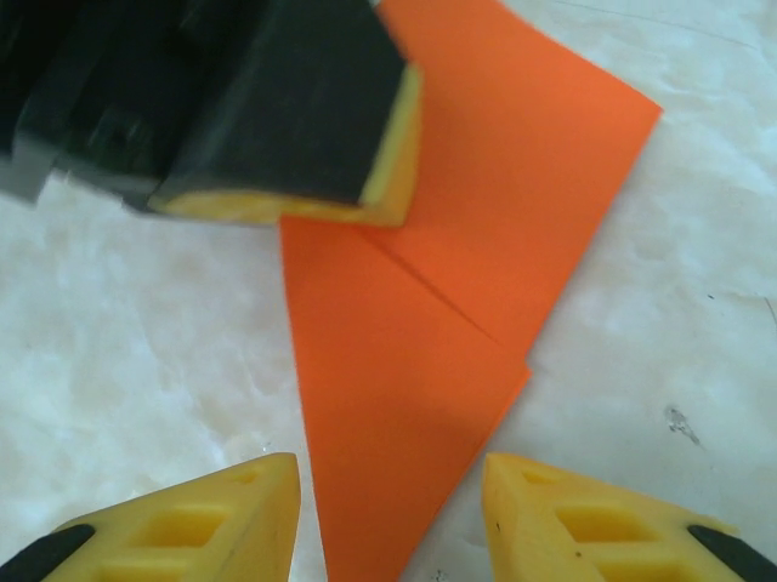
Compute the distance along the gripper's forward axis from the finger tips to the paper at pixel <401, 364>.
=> 4.8 centimetres
